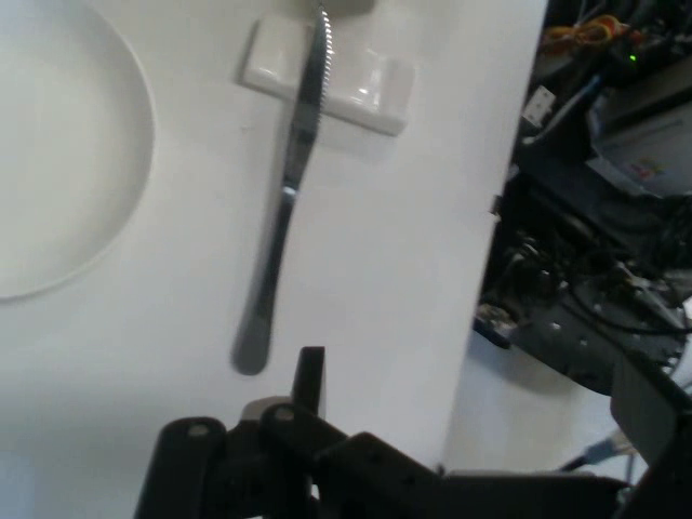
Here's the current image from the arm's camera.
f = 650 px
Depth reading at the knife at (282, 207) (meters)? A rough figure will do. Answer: 0.40 m
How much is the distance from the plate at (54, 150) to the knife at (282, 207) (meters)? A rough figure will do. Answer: 0.13 m
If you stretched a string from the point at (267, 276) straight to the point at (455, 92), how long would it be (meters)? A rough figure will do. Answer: 0.17 m
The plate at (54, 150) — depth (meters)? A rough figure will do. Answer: 0.38 m
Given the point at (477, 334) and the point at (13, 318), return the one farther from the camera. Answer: the point at (477, 334)
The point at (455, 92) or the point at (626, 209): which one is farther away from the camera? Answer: the point at (626, 209)
